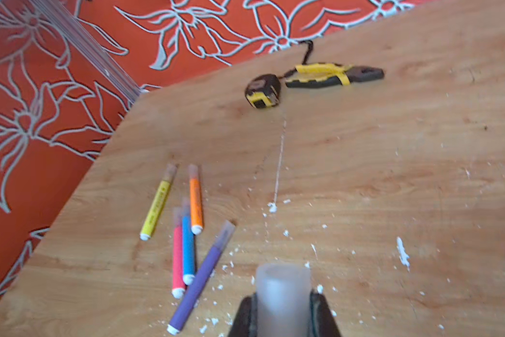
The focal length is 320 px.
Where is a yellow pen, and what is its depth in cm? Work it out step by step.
Position in the image: (157, 204)
Edge pixels: (144, 240), (173, 165)
Size in pixels = sqrt((173 - 144)^2 + (240 - 165)^2) = 80 px
True size ≈ 13.6 cm
Distance = focal length * true size / size in pixels = 320 * 13.6 / 80 = 54.4 cm
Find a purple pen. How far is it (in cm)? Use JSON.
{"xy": [203, 277], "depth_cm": 40.8}
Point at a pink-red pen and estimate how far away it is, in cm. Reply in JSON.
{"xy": [177, 256], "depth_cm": 44.5}
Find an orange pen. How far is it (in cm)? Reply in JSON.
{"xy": [195, 199], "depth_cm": 50.7}
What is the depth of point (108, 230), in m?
0.586
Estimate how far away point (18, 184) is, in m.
0.705
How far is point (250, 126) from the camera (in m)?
0.580
